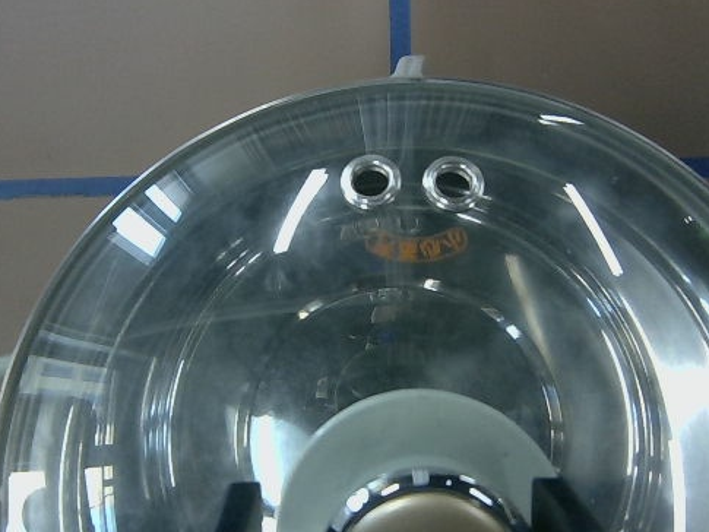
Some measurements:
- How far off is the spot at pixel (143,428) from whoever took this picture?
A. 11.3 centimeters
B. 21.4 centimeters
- B
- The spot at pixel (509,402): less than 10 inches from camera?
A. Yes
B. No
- A
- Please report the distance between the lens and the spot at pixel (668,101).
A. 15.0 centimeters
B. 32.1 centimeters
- B
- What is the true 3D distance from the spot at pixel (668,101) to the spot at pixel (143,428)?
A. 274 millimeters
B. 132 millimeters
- A
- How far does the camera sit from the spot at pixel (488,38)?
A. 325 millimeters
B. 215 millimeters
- A
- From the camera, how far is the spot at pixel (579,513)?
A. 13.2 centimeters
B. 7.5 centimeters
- A
